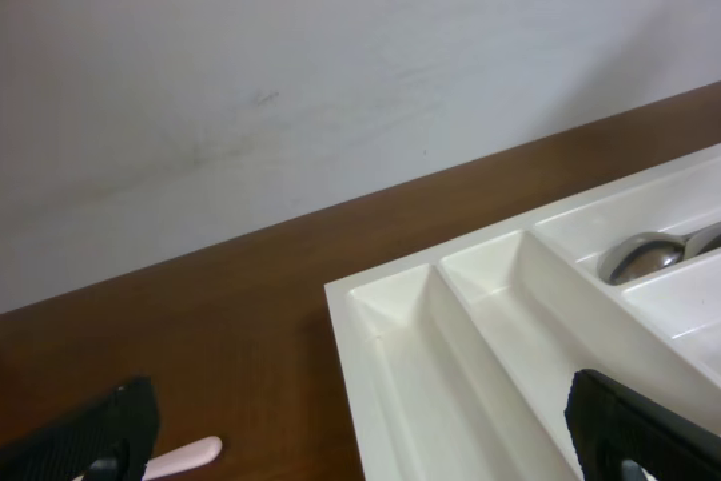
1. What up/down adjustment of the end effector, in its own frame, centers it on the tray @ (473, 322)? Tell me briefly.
Shift 109 mm down.
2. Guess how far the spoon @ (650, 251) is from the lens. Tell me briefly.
The depth is 345 mm.
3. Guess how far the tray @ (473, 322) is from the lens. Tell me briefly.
The depth is 299 mm.
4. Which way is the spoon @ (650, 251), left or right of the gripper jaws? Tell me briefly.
It's right for the spoon @ (650, 251).
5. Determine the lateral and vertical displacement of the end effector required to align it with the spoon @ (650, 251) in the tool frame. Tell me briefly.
Shift 228 mm right and 87 mm down.
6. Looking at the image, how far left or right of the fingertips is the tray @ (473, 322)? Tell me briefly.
74 mm right, approximately.
